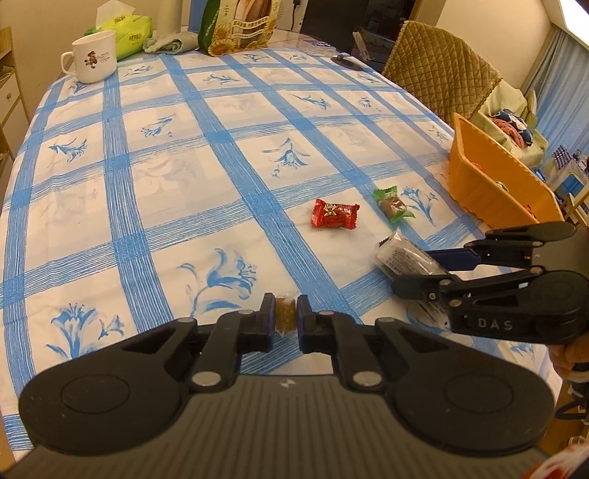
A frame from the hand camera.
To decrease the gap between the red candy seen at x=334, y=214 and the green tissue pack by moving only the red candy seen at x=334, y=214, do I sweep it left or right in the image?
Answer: Left
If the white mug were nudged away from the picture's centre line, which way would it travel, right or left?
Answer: Left
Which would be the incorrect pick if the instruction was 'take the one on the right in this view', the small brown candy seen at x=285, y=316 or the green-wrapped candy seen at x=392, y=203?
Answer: The small brown candy
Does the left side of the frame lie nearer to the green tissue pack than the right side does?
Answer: Yes
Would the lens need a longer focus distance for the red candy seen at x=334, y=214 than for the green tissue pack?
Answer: No
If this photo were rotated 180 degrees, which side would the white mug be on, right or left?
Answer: Right
